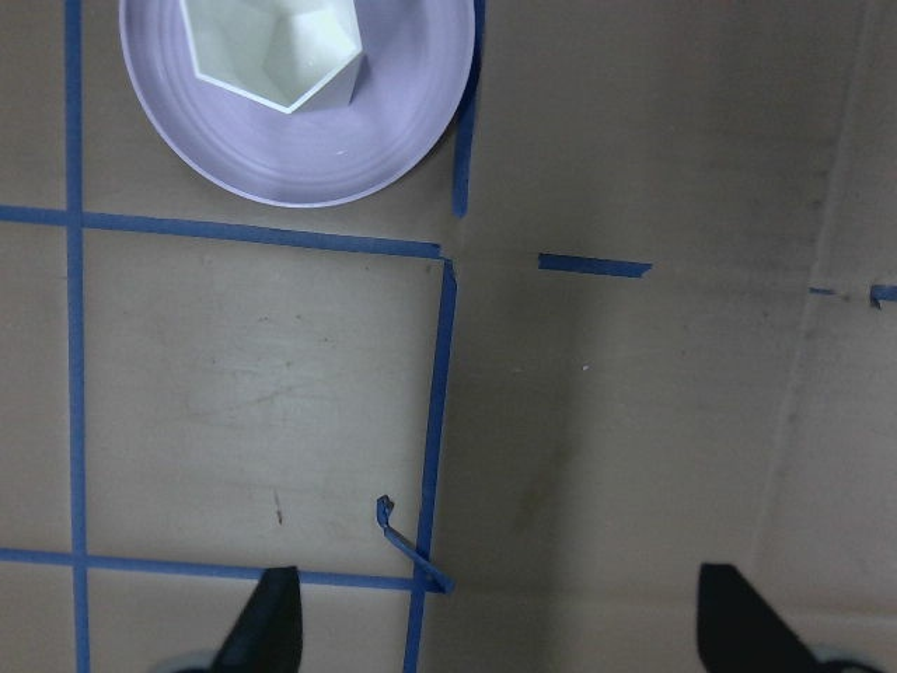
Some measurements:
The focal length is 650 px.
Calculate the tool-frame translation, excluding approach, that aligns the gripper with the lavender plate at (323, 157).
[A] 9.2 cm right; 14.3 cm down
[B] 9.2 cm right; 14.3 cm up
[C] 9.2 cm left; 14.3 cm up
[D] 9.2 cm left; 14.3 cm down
C
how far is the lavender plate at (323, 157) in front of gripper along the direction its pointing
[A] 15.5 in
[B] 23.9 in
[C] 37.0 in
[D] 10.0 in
D
